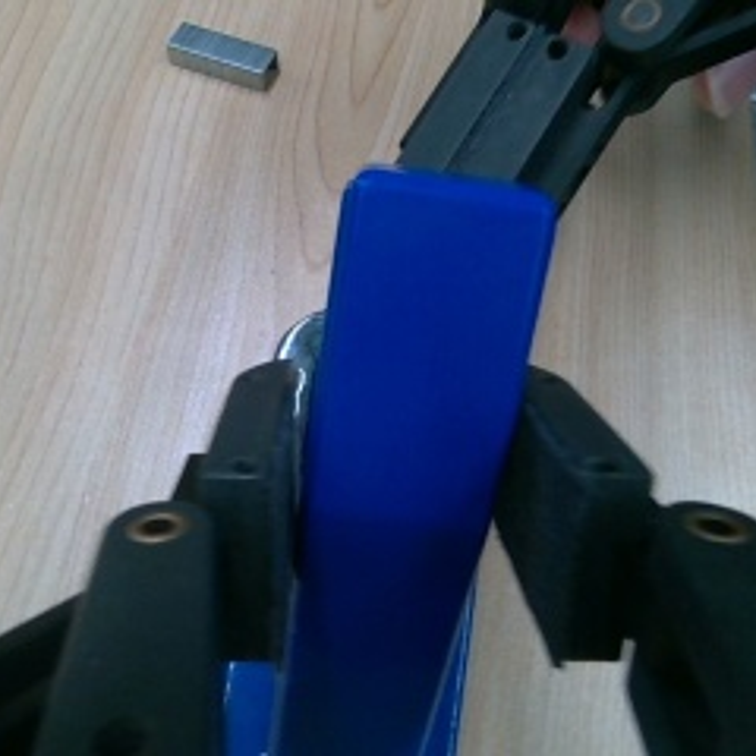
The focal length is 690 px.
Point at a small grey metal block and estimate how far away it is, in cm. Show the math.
Location: (225, 55)
Endpoints: (168, 39), (276, 73)
Apparent size = sqrt((276 - 168)^2 + (73 - 39)^2) = 113 px
Physical size ≈ 3.9 cm
Distance from the camera = focal length * physical size / apparent size = 690 * 3.9 / 113 = 23.8 cm
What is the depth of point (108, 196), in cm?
21.0
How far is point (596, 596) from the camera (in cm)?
6.9
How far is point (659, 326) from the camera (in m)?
0.19
